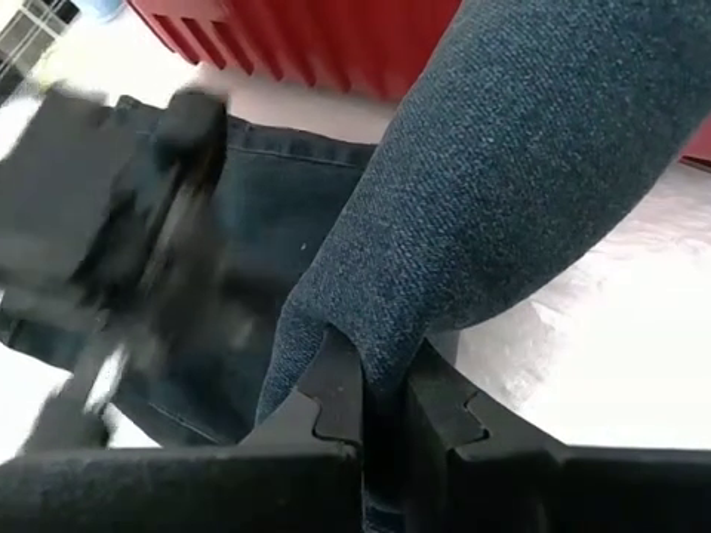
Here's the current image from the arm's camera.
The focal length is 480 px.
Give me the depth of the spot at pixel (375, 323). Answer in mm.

Its depth is about 93 mm.

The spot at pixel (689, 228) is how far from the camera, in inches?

I'd say 11.9 in.

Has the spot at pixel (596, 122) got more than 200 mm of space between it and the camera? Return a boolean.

False

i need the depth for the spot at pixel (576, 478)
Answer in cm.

About 3.6 cm from the camera.

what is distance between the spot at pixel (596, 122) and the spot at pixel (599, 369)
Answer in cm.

The distance is about 22.8 cm.

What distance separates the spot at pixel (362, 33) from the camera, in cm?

30.8 cm.

